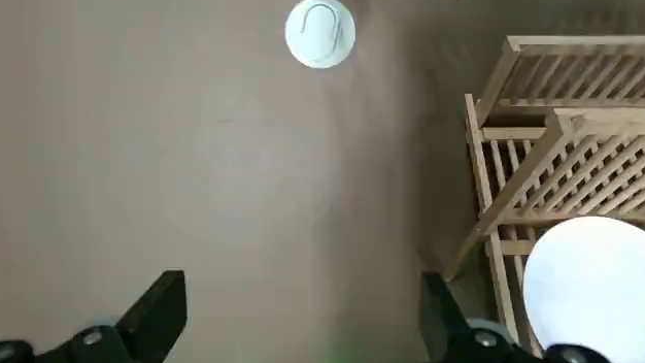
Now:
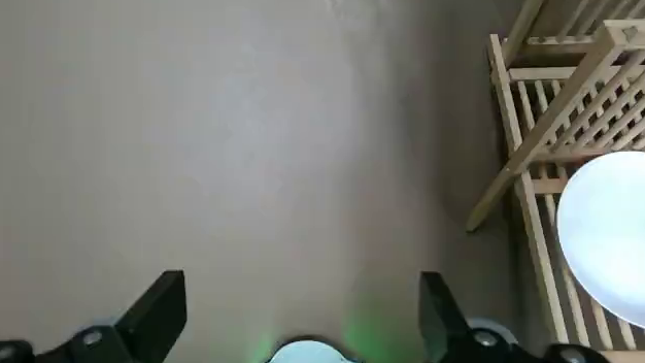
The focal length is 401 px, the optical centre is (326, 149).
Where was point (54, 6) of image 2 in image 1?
[46, 56]
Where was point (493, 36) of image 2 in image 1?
[467, 96]
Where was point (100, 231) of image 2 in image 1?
[81, 273]
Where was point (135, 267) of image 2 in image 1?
[114, 309]
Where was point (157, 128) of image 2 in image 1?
[141, 174]
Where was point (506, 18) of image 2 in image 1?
[481, 78]
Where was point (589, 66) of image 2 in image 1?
[543, 148]
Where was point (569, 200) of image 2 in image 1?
[536, 263]
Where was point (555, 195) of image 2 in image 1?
[524, 257]
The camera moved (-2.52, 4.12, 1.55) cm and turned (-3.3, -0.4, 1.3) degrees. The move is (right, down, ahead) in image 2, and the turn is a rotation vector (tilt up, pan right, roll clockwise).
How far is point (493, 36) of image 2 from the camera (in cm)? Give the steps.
Same point in image 1: (467, 96)
Lens distortion: small
Without the rotation = (467, 96) rotated by (3.3, 0.4, -1.3) degrees = (470, 69)
Disparity in y = 69 − 36 = 33 px
Pixels from centre = 69 − 149 = -80 px
Depth = (focal length × move down − pixels from centre × move ahead) / disparity = (401 × 4.12 − (-80) × 1.55) / 33 = (1652.12 − (-124)) / 33 = 1776.12 / 33 = 53.8 cm
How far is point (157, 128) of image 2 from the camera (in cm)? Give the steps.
Same point in image 1: (141, 174)
Lens distortion: small
Without the rotation = (141, 174) rotated by (3.3, 0.4, -1.3) degrees = (145, 155)
Disparity in y = 155 − 128 = 27 px
Pixels from centre = 155 − 149 = 6 px
Depth = (focal length × move down − pixels from centre × move ahead) / disparity = (401 × 4.12 − 6 × 1.55) / 27 = (1652.12 − 9.3) / 27 = 1642.82 / 27 = 60.8 cm
